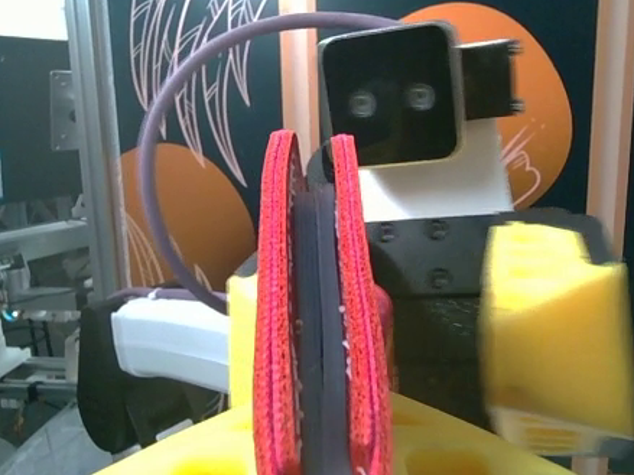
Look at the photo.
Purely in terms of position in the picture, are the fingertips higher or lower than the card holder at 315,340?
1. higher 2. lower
2. lower
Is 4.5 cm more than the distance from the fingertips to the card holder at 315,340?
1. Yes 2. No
1. Yes
